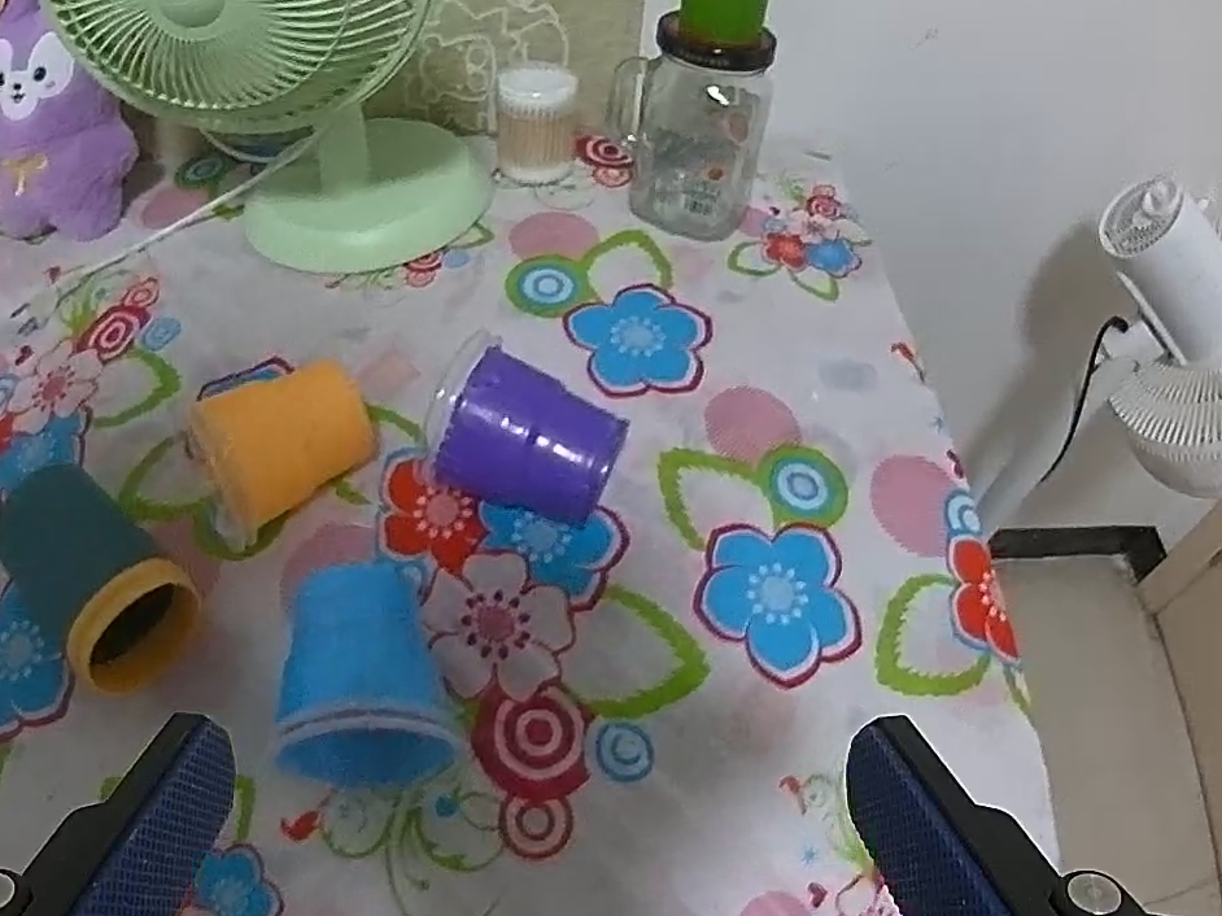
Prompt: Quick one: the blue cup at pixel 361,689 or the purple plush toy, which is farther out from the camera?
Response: The purple plush toy.

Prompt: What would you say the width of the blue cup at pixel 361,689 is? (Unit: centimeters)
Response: About 5.8cm.

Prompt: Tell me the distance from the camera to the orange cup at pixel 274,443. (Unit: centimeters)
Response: About 33.9cm.

